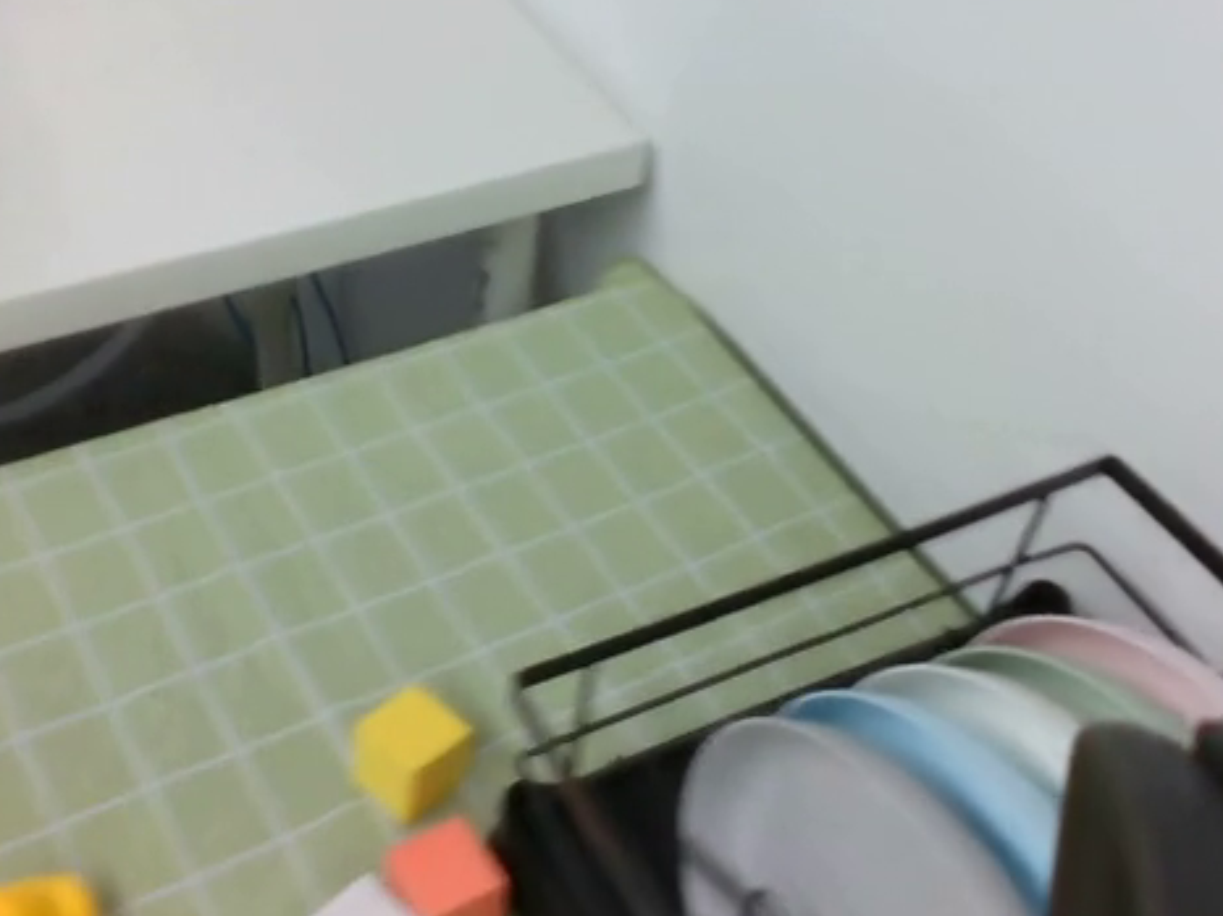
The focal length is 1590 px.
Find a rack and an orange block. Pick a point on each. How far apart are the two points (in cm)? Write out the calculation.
Rack: at (586, 830), depth ≈ 57.8 cm
Orange block: at (447, 875), depth ≈ 62.0 cm
Gap in the image plane ≈ 6.0 cm
Depth gap = 62.0 − 57.8 = 4.2 cm
Total distance = √(gap in the image plane² + depth gap²) = √(6.0² + 4.2²) = 7.3 cm
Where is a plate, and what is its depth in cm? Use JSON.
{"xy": [901, 914], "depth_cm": 52.0}
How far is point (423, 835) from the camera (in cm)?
63.1
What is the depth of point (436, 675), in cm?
72.8
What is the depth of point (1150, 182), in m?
0.636
